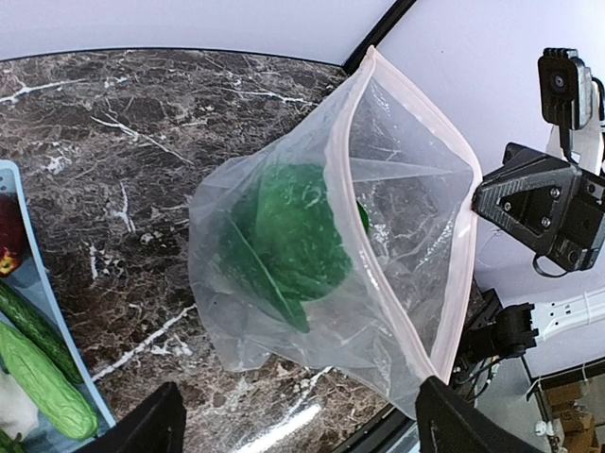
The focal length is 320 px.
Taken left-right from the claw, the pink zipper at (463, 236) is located 3.8 inches right.
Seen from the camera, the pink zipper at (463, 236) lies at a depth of 6.9 inches.
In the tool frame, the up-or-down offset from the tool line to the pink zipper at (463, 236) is 0.5 inches up.
